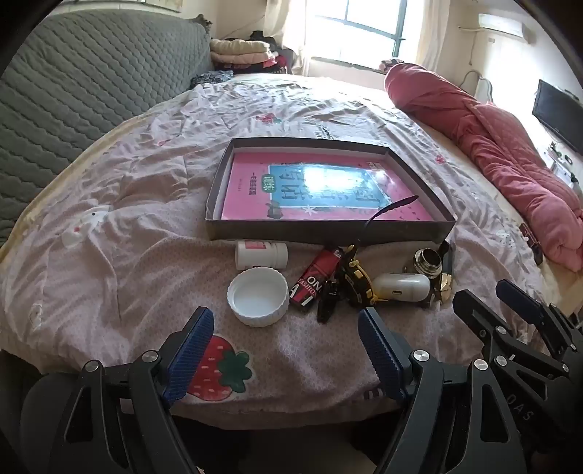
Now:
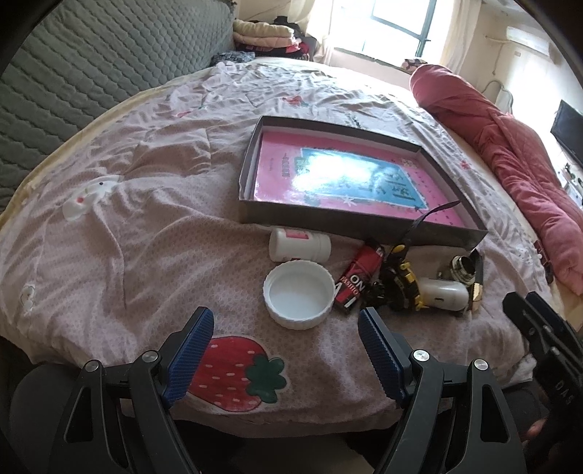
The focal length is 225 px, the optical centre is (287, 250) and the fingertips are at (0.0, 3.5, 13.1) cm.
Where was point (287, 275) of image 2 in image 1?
[248, 281]
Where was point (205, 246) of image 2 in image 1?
[181, 262]
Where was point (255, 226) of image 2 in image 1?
[222, 242]
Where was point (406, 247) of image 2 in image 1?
[356, 246]
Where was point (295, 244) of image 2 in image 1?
[254, 254]
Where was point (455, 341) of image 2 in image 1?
[422, 331]
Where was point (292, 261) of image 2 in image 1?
[252, 268]
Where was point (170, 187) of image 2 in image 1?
[152, 214]
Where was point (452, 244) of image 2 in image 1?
[420, 238]
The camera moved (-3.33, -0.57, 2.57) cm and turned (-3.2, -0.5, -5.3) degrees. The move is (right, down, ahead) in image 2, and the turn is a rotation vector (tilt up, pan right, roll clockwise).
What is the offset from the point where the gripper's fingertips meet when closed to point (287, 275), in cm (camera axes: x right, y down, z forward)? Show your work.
In image 1: (248, 281)
Lens distortion: small
Corrected for the turn = (248, 281) rotated by (3.2, 0.5, 5.3) degrees = (248, 265)
Parallax in x = 248 - 287 = -39 px
Pixels from centre = 248 - 287 = -39 px
Depth = (focal length × move right - pixels from centre × move ahead) / parallax = (225 × (-3.33) - (-39) × 2.57) / (-39) = (-749.25 - (-100.23)) / (-39) = -649.02 / (-39) = 16.6 cm
Right of the camera = (x - centre x) × depth / focal length = (287 - 287) × 16.6 / 225 = 0.0 cm
Down from the camera = (y - centre y) × depth / focal length = (275 - 250) × 16.6 / 225 = 1.8 cm
From the fingertips = (right, down, depth) - fingertips = (0.0, 1.8, 16.6) - (0.0, 3.5, 13.1) = (0.0, -1.7, 3.5) cm
Would closing now pinch that exact spot? no
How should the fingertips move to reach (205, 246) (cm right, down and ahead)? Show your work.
In image 1: (181, 262)
Lens distortion: too large to triangulate
Depth ≈ 17.3 cm
Right of the camera ≈ -6.6 cm
Down from the camera ≈ -0.3 cm
From the fingertips = (right, down, depth) - fingertips = (-6.6, -0.3, 17.3) - (0.0, 3.5, 13.1) = (-6.6, -3.8, 4.2) cm
Would closing now pinch that exact spot? no
